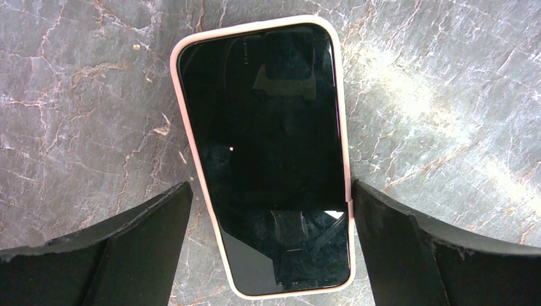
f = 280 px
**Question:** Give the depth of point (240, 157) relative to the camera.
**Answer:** 14.0 centimeters

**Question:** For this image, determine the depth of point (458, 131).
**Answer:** 14.0 centimeters

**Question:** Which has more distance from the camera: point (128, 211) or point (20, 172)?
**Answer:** point (20, 172)

